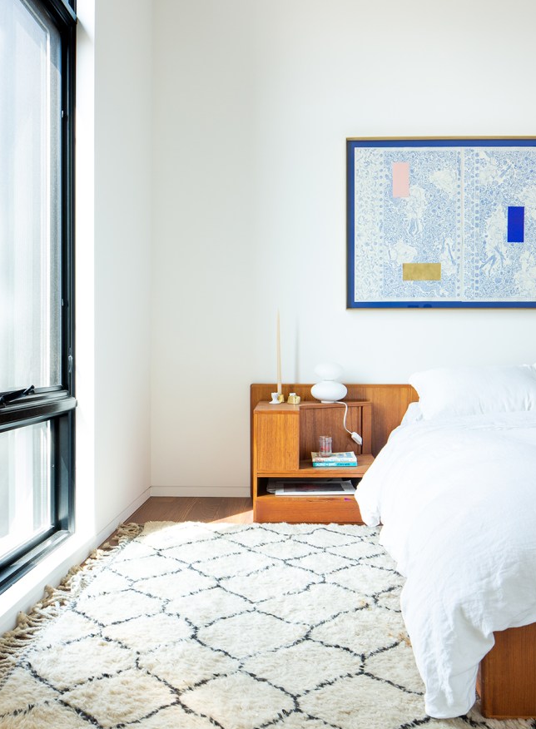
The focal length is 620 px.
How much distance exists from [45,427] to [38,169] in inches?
39.0

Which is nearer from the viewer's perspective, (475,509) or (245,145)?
(475,509)

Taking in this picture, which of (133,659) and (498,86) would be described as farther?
(498,86)

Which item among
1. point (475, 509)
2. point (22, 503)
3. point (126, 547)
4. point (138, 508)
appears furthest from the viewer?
point (138, 508)

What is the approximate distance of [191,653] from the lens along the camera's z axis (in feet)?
5.74

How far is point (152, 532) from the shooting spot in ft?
9.47

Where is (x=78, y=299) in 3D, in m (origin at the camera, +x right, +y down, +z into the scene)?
(-0.80, -0.28, 2.61)

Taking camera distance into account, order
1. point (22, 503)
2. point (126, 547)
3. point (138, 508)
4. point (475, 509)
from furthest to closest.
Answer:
point (138, 508) → point (126, 547) → point (22, 503) → point (475, 509)

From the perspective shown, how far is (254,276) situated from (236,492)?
49.5 inches

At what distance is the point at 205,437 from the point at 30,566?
1.52m

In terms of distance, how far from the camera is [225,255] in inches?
140

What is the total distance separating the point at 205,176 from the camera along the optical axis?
11.7ft

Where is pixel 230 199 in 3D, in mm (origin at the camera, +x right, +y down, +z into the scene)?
(-214, -953, 3560)

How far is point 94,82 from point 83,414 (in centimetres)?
139

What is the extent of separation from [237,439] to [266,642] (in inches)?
71.7

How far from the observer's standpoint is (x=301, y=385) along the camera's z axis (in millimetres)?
3529

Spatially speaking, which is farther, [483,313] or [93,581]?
[483,313]

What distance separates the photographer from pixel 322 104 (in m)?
3.55

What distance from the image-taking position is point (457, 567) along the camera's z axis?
147cm

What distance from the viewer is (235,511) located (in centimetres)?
330

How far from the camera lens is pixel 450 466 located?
1.98 metres

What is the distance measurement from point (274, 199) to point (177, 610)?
2348 mm

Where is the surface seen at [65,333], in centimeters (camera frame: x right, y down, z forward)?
(-83, -13, 255)
